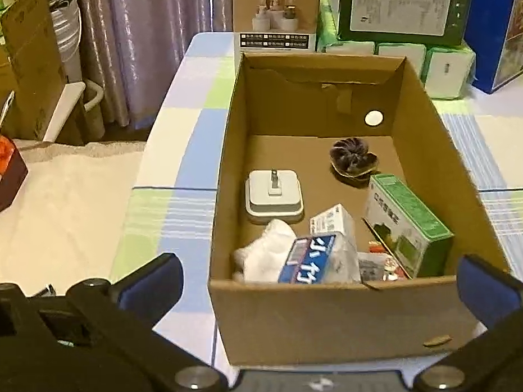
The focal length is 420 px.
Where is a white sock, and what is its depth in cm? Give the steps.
Pixel: (265, 254)
Edge pixels: (247, 245), (285, 262)
Size in the image = √((285 − 247)² + (262 − 245)²) = 42 px
True size ≈ 3.8 cm
Distance = focal length × true size ÷ size in the image = 420 × 3.8 ÷ 42 = 38.0 cm
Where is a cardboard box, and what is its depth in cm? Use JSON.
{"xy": [344, 319], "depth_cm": 28.4}
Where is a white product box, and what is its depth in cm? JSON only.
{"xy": [278, 4], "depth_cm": 61.1}
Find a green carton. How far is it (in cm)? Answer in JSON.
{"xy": [408, 223], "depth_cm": 38.9}
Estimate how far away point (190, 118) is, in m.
0.610
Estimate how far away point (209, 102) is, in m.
0.648
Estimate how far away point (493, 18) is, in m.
0.651
